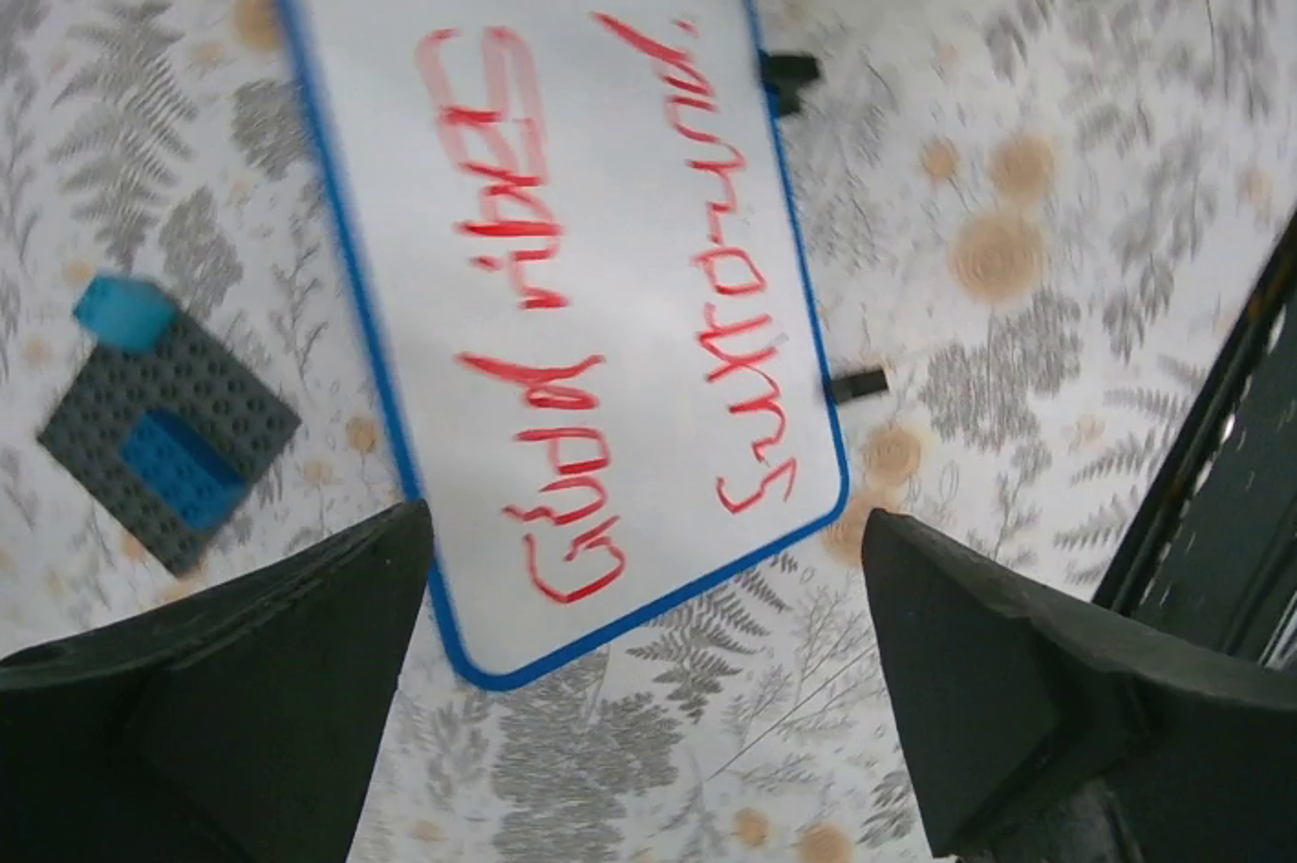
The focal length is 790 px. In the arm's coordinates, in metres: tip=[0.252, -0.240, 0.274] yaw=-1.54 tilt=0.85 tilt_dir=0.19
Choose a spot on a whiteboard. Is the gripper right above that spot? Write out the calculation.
Whiteboard: at (604, 169)
Going straight down, the gripper lands at: (723, 461)
Offset right in the image ≈ -0.042 m
Offset up in the image ≈ 0.111 m
Image right, in the arm's axes = (cos(yaw), sin(yaw)) = (cos(-1.54), sin(-1.54)) = (0.031, -1.000)
Image up, in the arm's axes = (-sin(yaw), cos(yaw)) = (1.000, 0.031)
Move = offset right × image right + offset up × image up = -0.042 × (0.031, -1.000) + 0.111 × (1.000, 0.031) = (0.110, 0.045) m
New position = tip + move = (0.252, -0.240) + (0.110, 0.045) = (0.362, -0.195) m
Distance to move = √(0.110² + 0.045²) = 0.119 m
Lined up (within 0.02 m)? 0.119 ≥ 0.02, so no
